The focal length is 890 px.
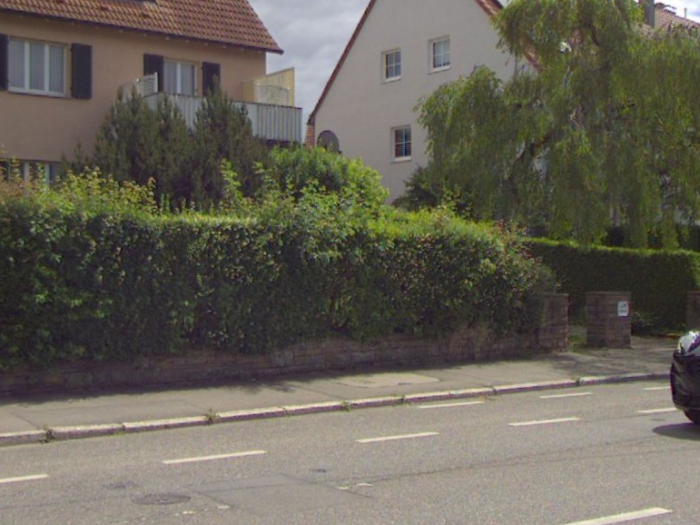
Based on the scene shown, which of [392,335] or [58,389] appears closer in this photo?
[58,389]

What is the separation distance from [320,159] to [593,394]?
8.52 metres

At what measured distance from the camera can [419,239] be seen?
45.7 ft

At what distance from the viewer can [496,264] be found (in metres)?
15.1

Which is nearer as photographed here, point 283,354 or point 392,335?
point 283,354

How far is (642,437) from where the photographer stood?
8.61 metres

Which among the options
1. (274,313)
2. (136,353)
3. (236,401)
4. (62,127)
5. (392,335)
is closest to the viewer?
(236,401)

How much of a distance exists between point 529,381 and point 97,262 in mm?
6216

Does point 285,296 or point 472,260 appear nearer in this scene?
point 285,296

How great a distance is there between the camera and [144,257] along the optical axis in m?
10.8

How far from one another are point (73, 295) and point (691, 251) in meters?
15.4

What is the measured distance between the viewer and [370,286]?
13425mm

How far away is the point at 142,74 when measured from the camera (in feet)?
68.1

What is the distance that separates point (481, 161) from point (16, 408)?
14.5 m

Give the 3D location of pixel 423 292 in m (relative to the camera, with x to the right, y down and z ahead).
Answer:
(1.10, 0.45, 14.16)

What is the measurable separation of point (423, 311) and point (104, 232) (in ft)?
18.6

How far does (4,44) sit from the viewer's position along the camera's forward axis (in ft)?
67.9

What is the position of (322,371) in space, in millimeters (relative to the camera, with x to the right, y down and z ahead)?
(-402, 1447, 12504)

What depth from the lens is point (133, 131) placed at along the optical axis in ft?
54.1

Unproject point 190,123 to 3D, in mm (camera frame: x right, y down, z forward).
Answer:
(-3242, -2706, 17793)

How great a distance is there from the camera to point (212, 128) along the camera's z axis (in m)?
16.7

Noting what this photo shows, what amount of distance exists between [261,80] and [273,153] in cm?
411

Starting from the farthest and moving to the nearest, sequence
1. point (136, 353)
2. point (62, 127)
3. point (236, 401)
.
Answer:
point (62, 127) > point (136, 353) > point (236, 401)
